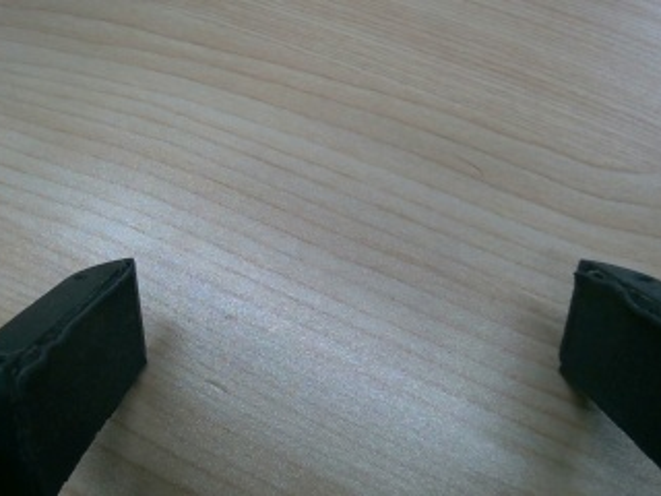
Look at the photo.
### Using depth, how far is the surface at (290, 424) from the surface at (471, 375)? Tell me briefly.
Around 3.9 centimetres.

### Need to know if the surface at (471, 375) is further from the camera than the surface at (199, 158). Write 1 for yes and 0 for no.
0

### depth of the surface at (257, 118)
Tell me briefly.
Somewhere near 12.6 centimetres.

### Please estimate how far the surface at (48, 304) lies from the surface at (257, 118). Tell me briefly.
I'd say 7.8 centimetres.

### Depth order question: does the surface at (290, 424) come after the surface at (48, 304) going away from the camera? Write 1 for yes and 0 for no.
1

